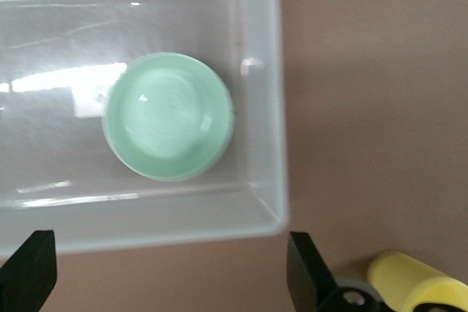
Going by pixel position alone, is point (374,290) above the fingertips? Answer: No.
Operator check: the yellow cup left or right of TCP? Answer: My answer: right.
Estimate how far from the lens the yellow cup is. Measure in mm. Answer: About 388 mm from the camera.
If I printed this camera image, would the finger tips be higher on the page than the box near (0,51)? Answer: No.
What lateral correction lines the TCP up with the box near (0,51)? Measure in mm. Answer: Looks like 187 mm left.
